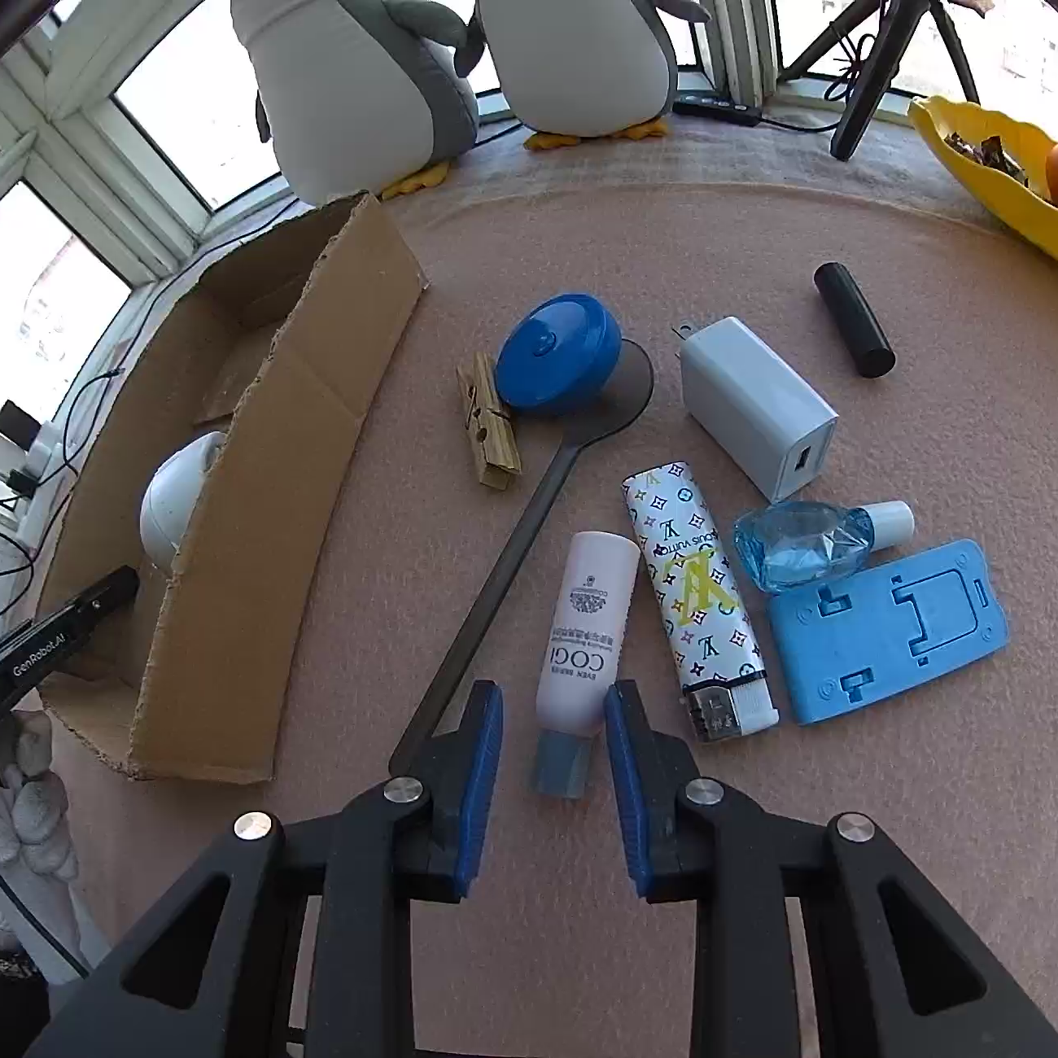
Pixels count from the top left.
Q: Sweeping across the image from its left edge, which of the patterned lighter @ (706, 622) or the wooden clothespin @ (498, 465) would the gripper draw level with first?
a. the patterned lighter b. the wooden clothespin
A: b
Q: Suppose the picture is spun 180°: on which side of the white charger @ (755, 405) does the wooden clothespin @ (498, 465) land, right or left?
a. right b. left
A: a
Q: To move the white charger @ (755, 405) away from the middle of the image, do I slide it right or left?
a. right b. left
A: a
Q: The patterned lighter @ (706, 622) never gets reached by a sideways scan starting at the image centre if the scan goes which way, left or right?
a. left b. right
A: a
